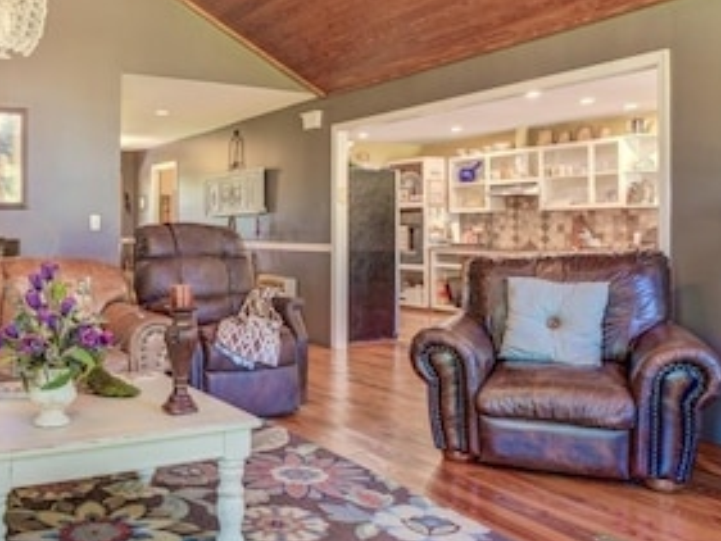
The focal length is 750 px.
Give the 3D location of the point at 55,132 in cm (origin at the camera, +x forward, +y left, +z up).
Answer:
(538, 234, 106)

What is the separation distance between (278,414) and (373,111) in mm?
3025

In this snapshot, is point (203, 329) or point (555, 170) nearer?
point (203, 329)

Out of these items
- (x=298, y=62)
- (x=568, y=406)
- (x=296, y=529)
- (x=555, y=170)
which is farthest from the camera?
(x=555, y=170)

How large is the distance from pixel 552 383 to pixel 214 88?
4.27 m

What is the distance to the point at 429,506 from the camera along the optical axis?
3.00 meters

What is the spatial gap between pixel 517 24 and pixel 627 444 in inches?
109

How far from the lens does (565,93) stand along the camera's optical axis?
18.8 ft

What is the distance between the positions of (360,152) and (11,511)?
27.7 ft

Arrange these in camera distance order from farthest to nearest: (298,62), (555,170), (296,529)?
(555,170), (298,62), (296,529)

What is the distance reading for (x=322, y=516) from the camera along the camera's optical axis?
2.82 m

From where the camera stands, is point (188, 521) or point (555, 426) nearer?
point (188, 521)

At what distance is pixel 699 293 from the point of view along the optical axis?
13.9 ft

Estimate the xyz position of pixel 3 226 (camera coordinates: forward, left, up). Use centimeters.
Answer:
(523, 267, 33)

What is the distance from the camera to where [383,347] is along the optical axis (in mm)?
7166

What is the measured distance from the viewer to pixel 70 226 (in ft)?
18.0

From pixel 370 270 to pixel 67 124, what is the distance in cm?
324

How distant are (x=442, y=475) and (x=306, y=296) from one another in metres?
4.01

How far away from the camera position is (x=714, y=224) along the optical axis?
13.6ft

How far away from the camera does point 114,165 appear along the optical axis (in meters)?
5.65

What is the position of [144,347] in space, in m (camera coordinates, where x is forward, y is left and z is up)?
(3.70, 1.12, -0.39)

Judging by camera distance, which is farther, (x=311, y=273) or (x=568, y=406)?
(x=311, y=273)

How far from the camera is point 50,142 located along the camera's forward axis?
536 cm
